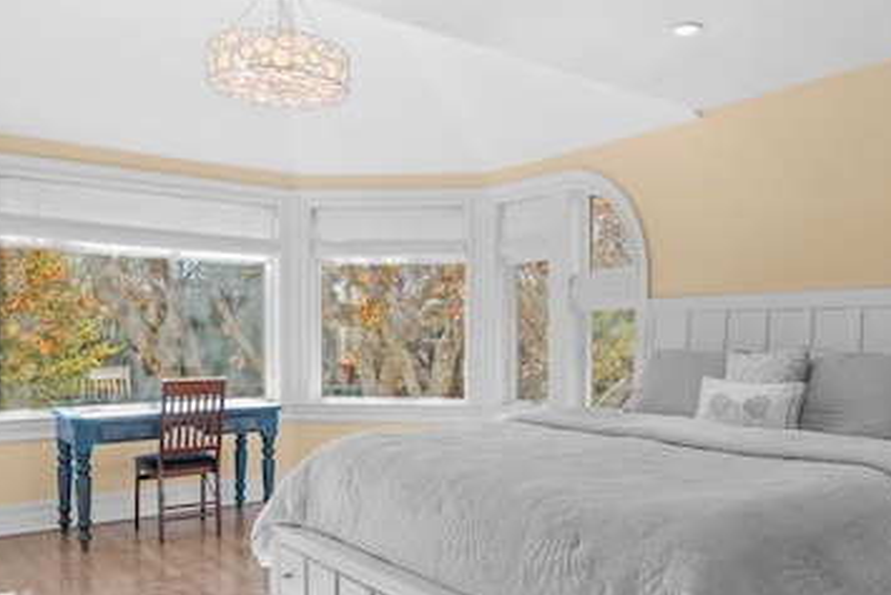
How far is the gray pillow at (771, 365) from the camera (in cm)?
337.2
